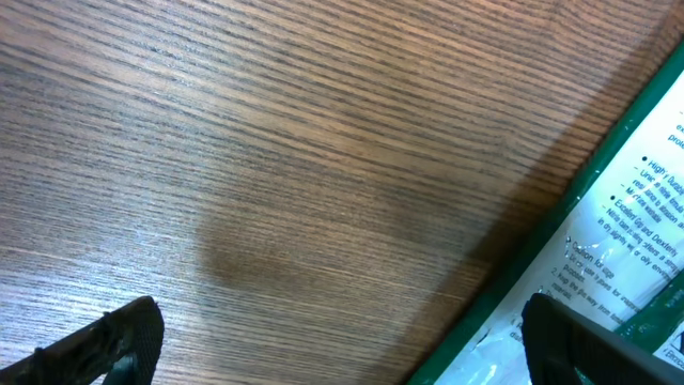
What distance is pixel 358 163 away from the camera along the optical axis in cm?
11.4

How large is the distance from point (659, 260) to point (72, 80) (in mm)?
202

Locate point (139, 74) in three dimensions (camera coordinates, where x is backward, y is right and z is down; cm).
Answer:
(-10.2, -6.1, -3.5)

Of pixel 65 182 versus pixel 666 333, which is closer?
pixel 65 182

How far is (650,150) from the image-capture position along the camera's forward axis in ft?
0.374

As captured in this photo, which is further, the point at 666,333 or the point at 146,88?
the point at 666,333

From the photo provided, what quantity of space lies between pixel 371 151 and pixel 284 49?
4.1cm

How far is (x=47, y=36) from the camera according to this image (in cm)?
9.8

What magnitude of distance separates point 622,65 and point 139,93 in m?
0.155

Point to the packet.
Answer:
(631, 214)

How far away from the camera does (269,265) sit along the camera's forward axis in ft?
0.393

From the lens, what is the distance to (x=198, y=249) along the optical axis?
0.381 ft

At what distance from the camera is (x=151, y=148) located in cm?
10.7

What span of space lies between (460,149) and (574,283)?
2.61 inches

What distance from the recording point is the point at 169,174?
11.0cm

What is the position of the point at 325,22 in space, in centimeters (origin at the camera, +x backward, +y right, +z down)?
(-10.4, -0.5, -5.1)

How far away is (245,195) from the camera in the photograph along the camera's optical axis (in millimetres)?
113
